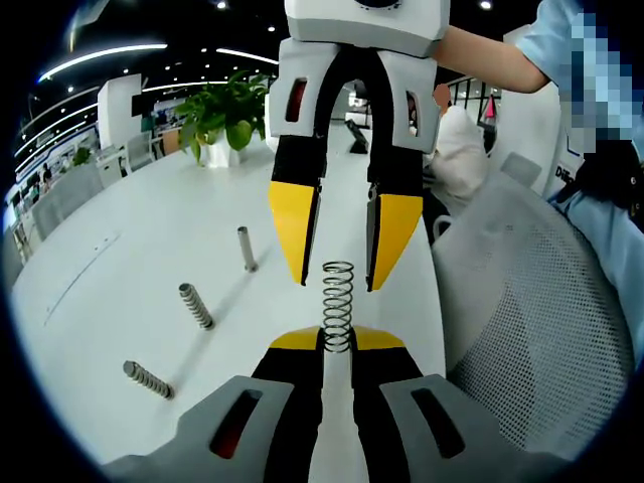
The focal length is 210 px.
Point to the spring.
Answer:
[339,303]

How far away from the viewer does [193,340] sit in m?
0.16

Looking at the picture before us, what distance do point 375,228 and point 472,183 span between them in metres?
0.89

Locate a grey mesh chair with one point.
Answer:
(543, 303)

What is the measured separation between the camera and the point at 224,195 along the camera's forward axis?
1.371 ft

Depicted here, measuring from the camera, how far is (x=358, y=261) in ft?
0.89

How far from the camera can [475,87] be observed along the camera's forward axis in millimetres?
2193

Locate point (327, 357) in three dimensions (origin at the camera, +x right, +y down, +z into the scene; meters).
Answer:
(-0.002, 0.106, 0.163)

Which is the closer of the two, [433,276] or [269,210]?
[433,276]

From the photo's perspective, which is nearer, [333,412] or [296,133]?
[296,133]

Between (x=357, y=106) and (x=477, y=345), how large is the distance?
5859 mm

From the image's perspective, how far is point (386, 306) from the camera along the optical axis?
21.3cm

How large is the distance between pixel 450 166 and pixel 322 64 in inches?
33.43

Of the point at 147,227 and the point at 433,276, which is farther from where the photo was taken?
the point at 147,227

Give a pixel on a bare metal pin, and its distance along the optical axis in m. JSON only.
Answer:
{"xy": [247, 249], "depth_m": 0.227}

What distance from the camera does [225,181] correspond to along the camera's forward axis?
48.8cm

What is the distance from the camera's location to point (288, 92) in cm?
8.4

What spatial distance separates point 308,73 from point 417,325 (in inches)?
8.89

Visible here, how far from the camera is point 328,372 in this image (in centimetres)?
15.1

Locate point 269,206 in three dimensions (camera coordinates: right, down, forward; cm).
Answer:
(-11.3, -5.3, 38.0)
